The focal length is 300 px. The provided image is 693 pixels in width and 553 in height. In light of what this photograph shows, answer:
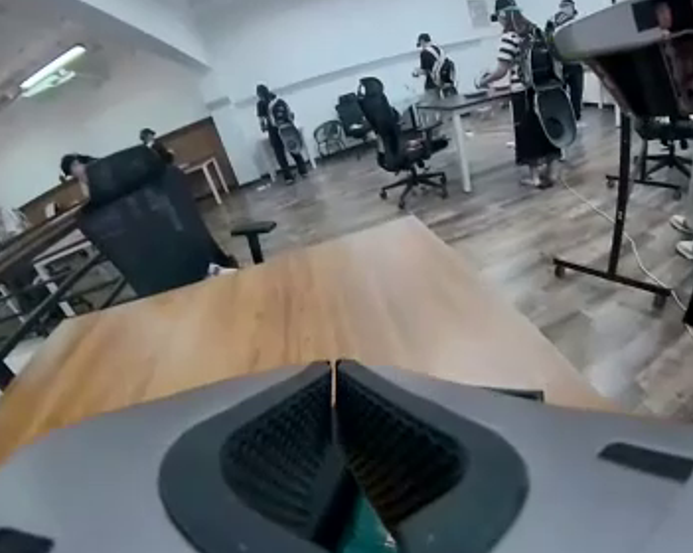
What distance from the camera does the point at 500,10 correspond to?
167.7cm

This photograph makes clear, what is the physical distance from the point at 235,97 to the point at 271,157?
48.35 inches

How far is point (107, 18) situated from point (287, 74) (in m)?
3.569

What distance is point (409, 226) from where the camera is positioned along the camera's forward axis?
63.9 cm

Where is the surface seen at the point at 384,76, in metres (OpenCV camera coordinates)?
(0.719, -3.551, 4.552)

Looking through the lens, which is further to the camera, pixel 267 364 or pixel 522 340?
pixel 267 364

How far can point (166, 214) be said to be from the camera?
111.7 centimetres

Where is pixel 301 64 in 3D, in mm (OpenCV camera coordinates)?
(-755, -3585, 4213)

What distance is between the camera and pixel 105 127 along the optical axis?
13.113ft

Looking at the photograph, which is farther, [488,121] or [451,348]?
[488,121]

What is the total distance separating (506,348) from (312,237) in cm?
238.8

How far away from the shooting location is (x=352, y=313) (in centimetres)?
46.0

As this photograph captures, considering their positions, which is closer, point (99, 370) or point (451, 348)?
point (451, 348)

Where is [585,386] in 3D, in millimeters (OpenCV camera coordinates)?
(239, 119, 258)

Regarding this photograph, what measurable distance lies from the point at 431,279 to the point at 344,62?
5325mm

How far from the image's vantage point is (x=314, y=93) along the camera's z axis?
452.8 centimetres

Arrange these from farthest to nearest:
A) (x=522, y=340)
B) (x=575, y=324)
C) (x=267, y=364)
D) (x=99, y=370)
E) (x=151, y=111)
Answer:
(x=151, y=111) → (x=575, y=324) → (x=99, y=370) → (x=267, y=364) → (x=522, y=340)

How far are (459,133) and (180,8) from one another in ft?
13.299

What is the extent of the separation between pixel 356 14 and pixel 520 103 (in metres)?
3.847

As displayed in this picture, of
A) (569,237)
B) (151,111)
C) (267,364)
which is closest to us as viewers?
(267,364)

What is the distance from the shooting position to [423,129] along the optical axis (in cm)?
233.2

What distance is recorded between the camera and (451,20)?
4170mm

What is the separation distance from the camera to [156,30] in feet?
6.294
